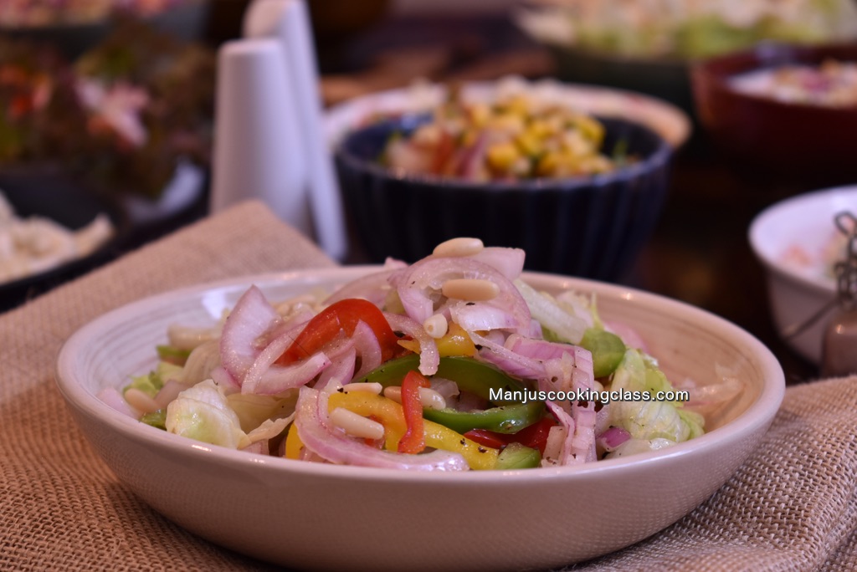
- will need to grip the yellow bell pepper slice at (399, 427), how wide is it
Measure in centimetres. Leave out the unit.
= 1.1
- The blue fluted bowl at (510, 208) — real length? Measure in centimetres. Leave out the unit.
= 13.4
- Along its longest axis, how long is the blurred background dish at (484, 90)? Measure in centimetres. Leave out the unit.
= 20.4
- What's the depth to the sliced red onion at (357, 447)? Measure in centimetres. Leave out the unit.
= 36.6
